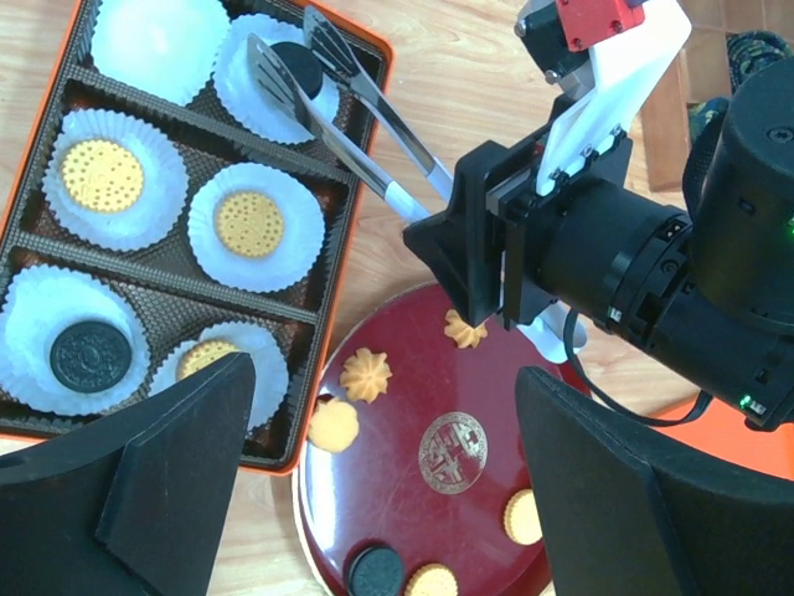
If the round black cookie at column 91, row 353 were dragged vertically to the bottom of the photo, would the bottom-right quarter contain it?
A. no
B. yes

A

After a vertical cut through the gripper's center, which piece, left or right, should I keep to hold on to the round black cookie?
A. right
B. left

B

